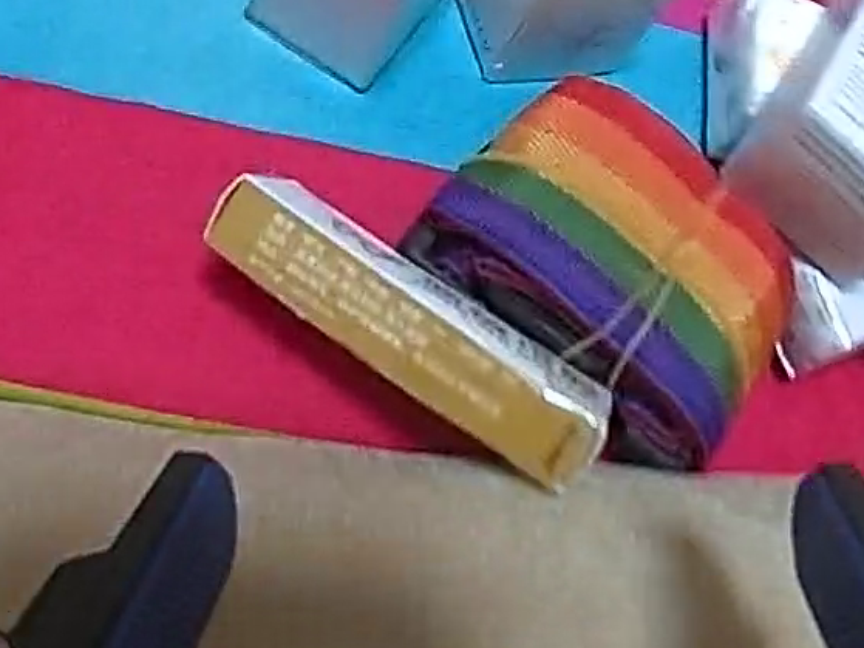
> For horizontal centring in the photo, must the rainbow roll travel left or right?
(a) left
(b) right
(a)
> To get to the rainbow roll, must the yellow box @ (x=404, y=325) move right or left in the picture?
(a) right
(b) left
(a)
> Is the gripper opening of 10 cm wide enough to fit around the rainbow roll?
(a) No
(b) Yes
(b)
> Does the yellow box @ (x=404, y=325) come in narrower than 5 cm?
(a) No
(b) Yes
(b)
